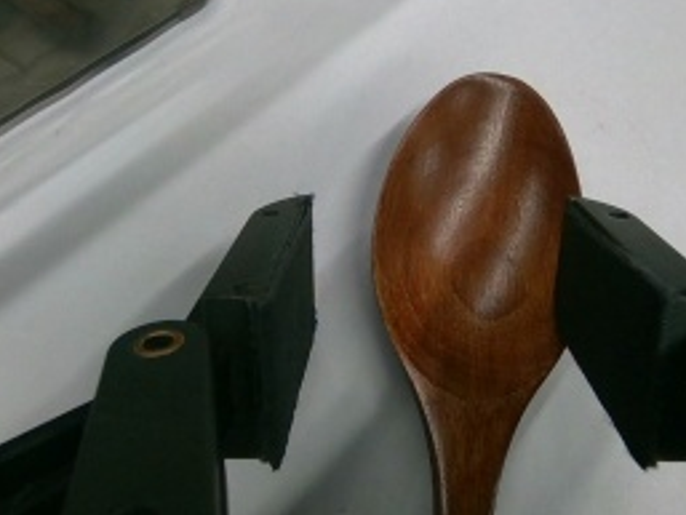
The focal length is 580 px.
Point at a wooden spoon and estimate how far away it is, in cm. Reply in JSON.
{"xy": [479, 185], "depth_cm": 9.7}
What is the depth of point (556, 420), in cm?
11.1
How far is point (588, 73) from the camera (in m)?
0.151
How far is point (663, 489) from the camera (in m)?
0.108
